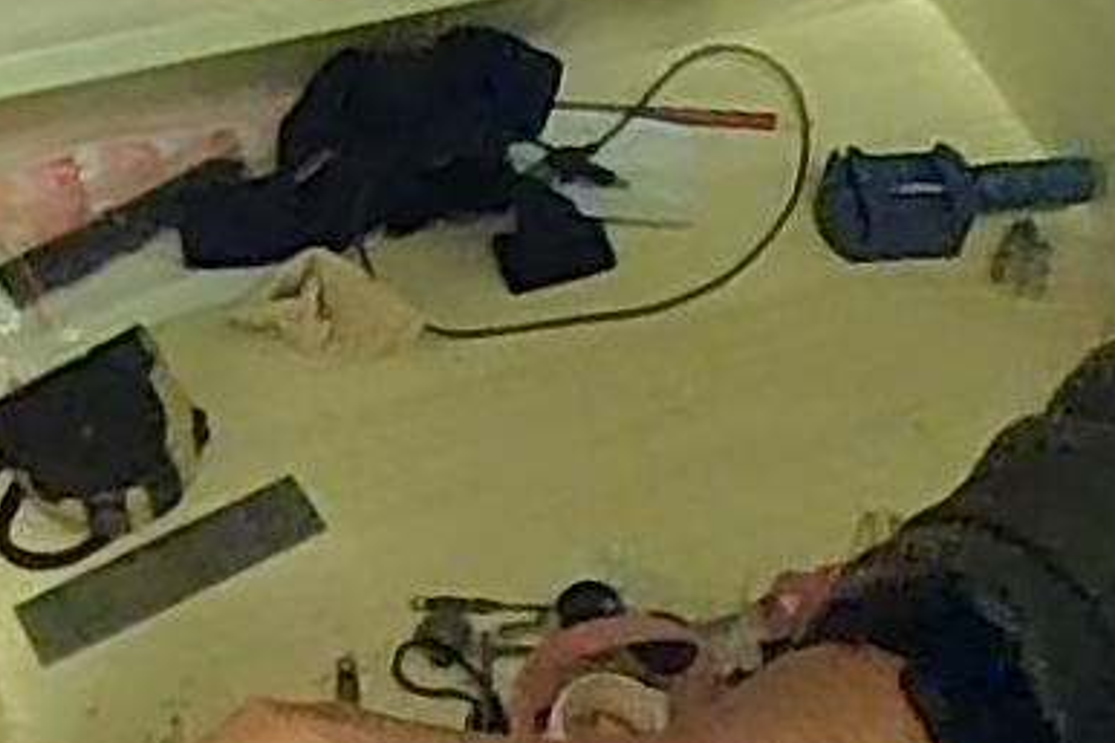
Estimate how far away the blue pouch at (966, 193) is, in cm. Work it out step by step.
Edge pixels: (812, 206), (1098, 193)
True size ≈ 12.0 cm
Size in pixels = √((1098 - 812)² + (206 - 193)²) = 286 px
Focal length ≈ 1760 px
Distance = focal length · true size / size in pixels = 1760 · 12.0 / 286 = 73.8 cm
